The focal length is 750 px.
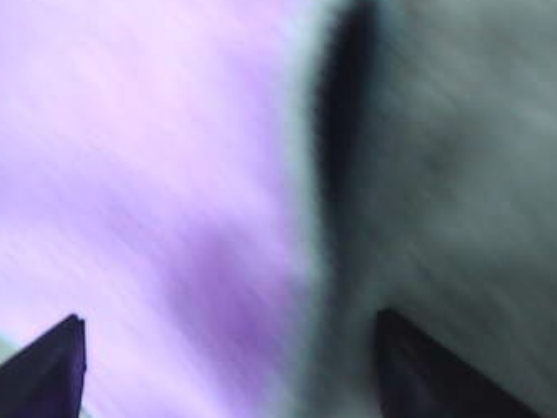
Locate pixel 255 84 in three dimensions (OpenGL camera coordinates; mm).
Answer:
(-4, 21, -123)

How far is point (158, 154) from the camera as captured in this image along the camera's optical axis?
14.6cm

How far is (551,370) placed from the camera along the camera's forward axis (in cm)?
10.9

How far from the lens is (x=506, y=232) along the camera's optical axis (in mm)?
111

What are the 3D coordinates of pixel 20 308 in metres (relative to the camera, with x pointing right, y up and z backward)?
(-0.062, -0.024, -0.181)

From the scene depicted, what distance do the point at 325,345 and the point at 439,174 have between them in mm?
37

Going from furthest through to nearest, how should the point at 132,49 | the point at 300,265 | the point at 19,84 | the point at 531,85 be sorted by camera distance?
the point at 19,84 → the point at 132,49 → the point at 300,265 → the point at 531,85

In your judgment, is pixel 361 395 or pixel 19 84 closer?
pixel 361 395

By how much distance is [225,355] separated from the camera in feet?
0.454

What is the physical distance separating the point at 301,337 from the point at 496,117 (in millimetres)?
49

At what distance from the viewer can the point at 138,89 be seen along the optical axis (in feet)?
0.488

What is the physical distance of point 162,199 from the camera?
147 mm

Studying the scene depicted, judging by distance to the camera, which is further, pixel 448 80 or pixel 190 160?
pixel 190 160

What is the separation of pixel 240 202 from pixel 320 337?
2.7cm

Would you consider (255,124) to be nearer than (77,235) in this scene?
Yes

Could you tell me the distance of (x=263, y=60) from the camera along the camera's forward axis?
121mm

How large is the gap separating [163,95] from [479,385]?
7.7 cm

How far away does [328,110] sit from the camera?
13.1 centimetres

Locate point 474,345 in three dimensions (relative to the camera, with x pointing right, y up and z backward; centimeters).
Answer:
(2.9, -2.0, -11.6)

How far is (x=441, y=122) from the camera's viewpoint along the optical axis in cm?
11.7

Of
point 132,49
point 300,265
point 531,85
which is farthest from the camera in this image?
point 132,49

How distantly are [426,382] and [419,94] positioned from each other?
0.145ft

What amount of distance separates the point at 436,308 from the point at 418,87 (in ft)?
0.114
